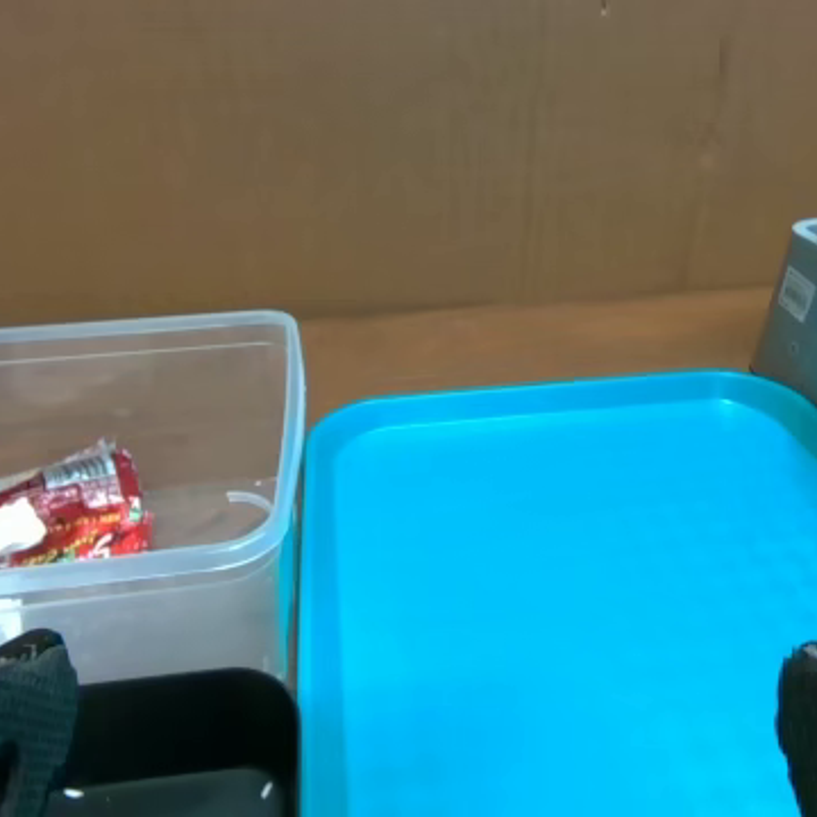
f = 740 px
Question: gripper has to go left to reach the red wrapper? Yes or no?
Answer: yes

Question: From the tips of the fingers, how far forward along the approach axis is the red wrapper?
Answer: about 9.0 inches

